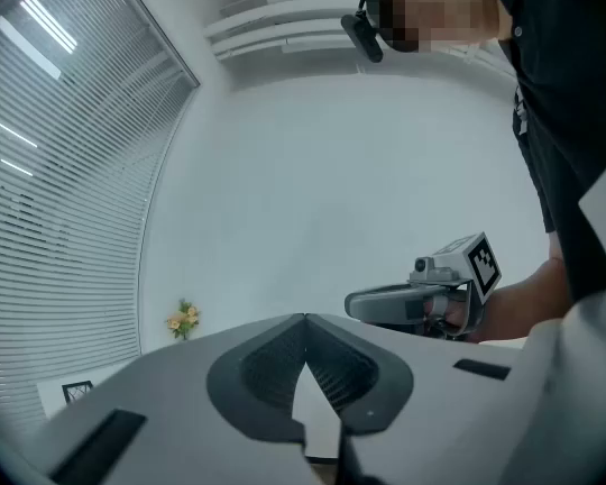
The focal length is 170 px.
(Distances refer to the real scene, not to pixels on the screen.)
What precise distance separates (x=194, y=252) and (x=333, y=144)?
39.58 inches

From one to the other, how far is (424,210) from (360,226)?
0.340m

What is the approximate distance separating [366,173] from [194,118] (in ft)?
3.680

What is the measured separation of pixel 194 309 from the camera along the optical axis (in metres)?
0.851

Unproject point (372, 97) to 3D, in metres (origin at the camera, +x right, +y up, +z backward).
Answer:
(0.456, 0.968, -0.849)

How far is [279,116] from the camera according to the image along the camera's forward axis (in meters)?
0.941

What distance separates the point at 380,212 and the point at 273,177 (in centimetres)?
58.9

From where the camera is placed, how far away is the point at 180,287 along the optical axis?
0.841m

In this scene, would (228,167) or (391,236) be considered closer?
(391,236)

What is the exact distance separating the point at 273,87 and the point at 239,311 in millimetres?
1567

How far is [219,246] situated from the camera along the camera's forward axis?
2.849 ft

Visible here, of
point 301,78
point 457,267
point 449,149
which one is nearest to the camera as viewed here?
point 457,267

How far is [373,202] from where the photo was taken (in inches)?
29.99

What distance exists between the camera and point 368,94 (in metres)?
0.856

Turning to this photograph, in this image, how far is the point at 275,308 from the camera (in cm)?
77.8

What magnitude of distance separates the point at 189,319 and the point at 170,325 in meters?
0.107

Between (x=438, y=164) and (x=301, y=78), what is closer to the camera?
(x=438, y=164)

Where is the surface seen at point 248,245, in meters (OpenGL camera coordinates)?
(-0.277, -0.016, -0.844)

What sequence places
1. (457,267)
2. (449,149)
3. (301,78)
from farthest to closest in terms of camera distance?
1. (301,78)
2. (449,149)
3. (457,267)

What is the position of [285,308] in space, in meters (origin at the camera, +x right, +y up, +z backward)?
(-0.082, -0.308, -0.770)

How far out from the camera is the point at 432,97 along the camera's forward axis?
76.6cm

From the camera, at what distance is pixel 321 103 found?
35.63 inches

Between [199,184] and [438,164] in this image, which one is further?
[199,184]
